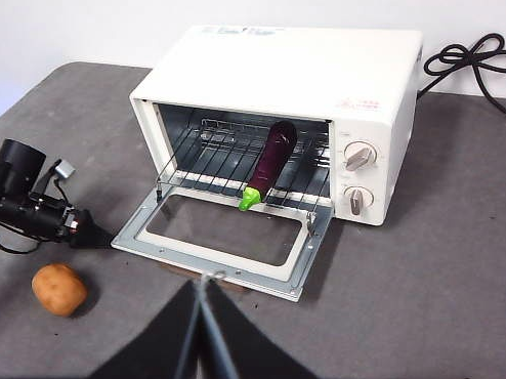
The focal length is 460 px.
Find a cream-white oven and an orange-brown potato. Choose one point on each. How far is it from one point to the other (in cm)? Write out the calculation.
Cream-white oven: pixel (297, 69), depth ≈ 61.8 cm
Orange-brown potato: pixel (58, 290), depth ≈ 63.3 cm
Offset in the image plane ≈ 44.1 cm
Depth offset = 63.3 - 61.8 = 1.5 cm
Total distance = sqrt(offset in the image plane^2 + depth offset^2) = sqrt(44.1^2 + 1.5^2) = 44.1 cm
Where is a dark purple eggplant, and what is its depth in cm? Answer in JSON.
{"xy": [276, 155], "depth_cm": 64.5}
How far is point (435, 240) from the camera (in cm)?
63.1
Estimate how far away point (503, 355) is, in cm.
51.0
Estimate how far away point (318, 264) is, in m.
0.64
